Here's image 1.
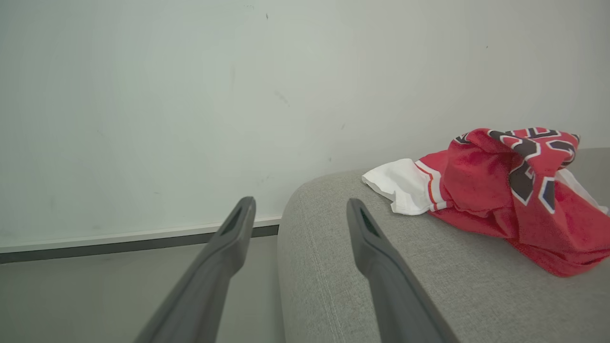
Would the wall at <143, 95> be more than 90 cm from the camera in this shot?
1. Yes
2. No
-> 2
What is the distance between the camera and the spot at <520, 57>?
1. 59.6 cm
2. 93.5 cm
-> 1
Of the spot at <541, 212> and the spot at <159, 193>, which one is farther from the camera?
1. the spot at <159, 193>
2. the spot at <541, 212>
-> 1
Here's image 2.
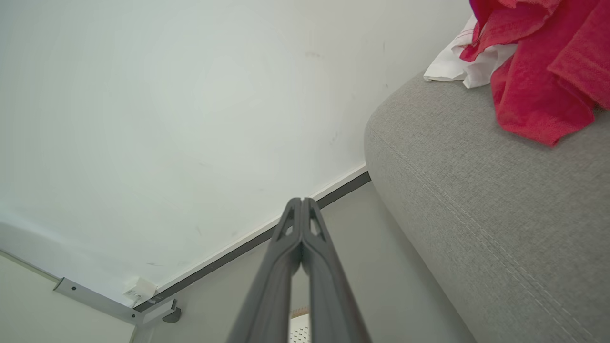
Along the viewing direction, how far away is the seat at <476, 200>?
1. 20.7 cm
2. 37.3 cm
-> 1
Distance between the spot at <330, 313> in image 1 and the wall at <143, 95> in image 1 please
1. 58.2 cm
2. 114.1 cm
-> 1
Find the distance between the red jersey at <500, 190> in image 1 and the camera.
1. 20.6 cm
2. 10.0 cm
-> 1
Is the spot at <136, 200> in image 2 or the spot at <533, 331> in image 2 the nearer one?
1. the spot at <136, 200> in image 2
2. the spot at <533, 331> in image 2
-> 2
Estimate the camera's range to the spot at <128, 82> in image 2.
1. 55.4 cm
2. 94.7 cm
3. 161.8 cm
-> 1
